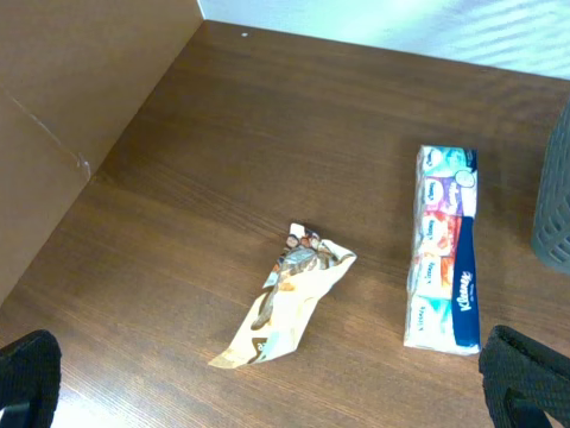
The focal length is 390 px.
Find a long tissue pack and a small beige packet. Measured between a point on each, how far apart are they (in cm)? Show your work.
Long tissue pack: at (443, 301), depth: about 43.5 cm
Small beige packet: at (314, 263), depth: about 47.9 cm
Difference across the image: about 14.9 cm
Depth difference = 47.9 - 43.5 = 4.4 cm
Straight-line distance = sqrt(difference across the image^2 + depth difference^2) = sqrt(14.9^2 + 4.4^2) = 15.5 cm
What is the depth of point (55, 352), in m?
0.10
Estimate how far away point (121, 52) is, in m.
0.66
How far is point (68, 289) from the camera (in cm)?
57.7
